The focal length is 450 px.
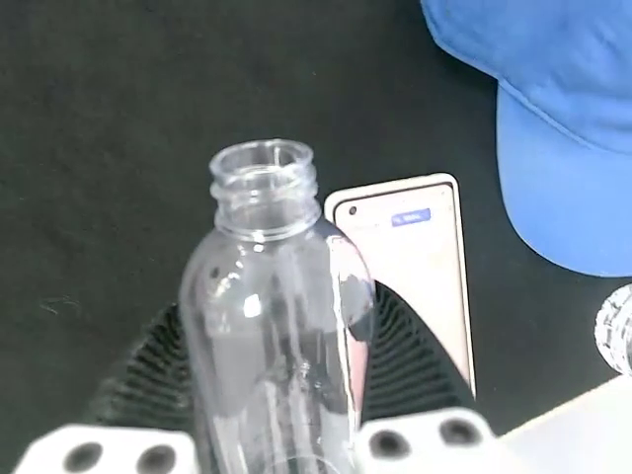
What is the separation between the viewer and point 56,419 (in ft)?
0.695

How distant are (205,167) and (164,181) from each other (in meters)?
0.020

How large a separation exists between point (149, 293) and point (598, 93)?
0.227 m

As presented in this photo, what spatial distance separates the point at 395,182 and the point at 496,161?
0.206 ft

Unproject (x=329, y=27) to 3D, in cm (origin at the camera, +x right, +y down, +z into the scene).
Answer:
(0.9, -10.1, 22.1)

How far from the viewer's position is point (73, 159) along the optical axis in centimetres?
20.0

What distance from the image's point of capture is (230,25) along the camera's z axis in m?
0.209

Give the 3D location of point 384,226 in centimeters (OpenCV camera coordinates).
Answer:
(4.0, -0.3, 23.8)

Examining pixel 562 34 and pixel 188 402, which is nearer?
pixel 188 402

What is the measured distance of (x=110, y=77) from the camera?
0.200m

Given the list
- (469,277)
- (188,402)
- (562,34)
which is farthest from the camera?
(469,277)

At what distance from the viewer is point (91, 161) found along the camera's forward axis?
202mm

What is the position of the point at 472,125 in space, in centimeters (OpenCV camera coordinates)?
(8.9, -5.9, 24.6)

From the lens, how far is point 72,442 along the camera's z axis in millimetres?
76

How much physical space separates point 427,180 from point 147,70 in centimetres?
14.9

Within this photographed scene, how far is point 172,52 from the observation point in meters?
0.205

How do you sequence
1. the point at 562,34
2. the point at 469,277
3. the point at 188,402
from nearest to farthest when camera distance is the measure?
the point at 188,402 → the point at 562,34 → the point at 469,277

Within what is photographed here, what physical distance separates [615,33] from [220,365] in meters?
0.193

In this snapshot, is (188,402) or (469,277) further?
(469,277)

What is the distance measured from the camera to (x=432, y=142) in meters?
0.242

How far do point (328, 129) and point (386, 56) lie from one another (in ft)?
0.158

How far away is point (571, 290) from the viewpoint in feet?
0.922
